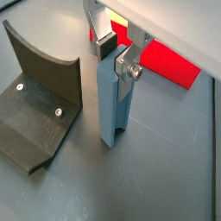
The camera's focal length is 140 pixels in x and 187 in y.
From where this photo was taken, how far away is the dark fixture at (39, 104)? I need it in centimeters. About 20.9 centimeters
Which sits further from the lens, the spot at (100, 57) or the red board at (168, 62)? The red board at (168, 62)
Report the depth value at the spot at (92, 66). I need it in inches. About 10.6 inches
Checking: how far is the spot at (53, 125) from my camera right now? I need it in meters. About 0.195 meters
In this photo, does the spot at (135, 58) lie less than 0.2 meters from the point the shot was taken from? Yes
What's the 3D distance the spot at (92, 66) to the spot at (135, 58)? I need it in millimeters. About 170 millimeters
